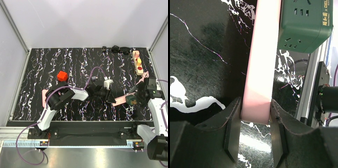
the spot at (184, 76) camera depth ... 122 mm
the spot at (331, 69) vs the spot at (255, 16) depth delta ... 296 mm
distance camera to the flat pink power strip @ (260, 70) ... 136 mm
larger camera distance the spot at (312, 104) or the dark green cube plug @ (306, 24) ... The spot at (312, 104)
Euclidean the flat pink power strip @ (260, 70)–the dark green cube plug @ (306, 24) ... 68 mm
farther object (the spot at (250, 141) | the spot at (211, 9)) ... The spot at (250, 141)
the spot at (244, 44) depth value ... 175 mm
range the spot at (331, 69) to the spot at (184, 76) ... 458 mm
